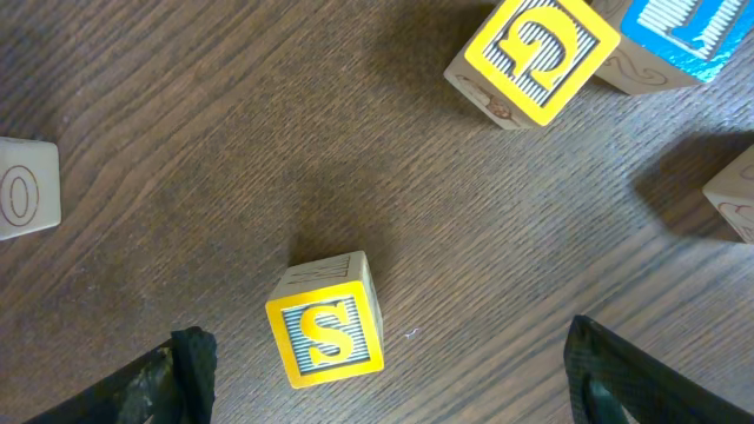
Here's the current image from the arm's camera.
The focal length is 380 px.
The lateral move that lines the hand up with the blue cube at (682, 28) is 79 millimeters right.
The remaining forward travel before the fingers are even with the blue cube at (682, 28) is 38 millimeters.
From the hand camera's perspective, the blue cube at (682, 28) is offset from the gripper centerline by 72 millimeters up.
